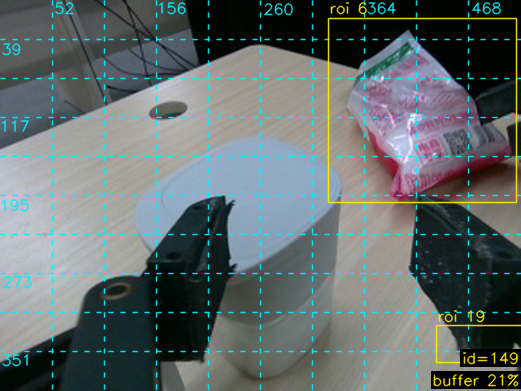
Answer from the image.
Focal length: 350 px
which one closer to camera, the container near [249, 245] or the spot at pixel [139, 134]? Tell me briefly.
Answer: It looks like the container near [249, 245] is nearer.
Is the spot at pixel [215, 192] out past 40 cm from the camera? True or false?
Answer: False
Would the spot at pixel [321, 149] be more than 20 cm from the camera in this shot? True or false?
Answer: True
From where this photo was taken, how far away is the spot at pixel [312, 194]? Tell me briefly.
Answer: I'd say 16 cm.
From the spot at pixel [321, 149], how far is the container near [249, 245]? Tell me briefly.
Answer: Roughly 26 cm in a straight line.
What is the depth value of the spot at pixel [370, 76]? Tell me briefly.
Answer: The camera is 40 cm from the spot at pixel [370, 76].
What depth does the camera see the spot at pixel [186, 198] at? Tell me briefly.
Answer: The spot at pixel [186, 198] sits about 16 cm away.
